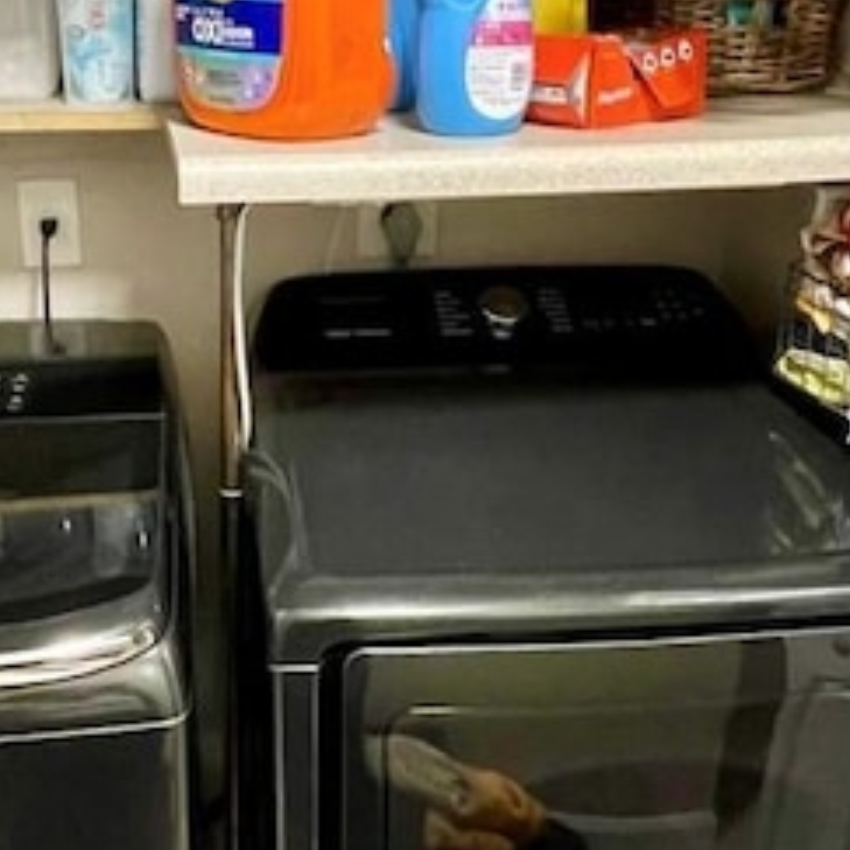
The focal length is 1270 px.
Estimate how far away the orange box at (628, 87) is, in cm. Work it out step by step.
Endpoints: (532, 83), (708, 79)
True size ≈ 17.4 cm
Apparent size = √((708 − 532)² + (83 − 79)²) = 176 px
Distance from the camera = focal length × true size ÷ apparent size = 1270 × 17.4 ÷ 176 = 125.6 cm
